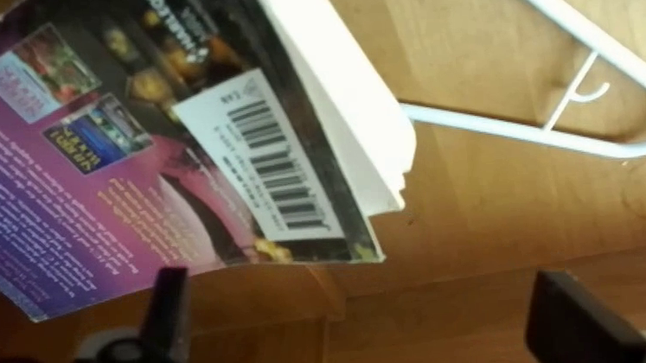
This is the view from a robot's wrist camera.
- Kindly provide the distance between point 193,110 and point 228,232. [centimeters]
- About 5 centimetres.
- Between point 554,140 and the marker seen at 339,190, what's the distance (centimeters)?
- This photo doesn't show any marker.
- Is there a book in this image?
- yep
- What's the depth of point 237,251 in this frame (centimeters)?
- The camera is 20 centimetres from point 237,251.
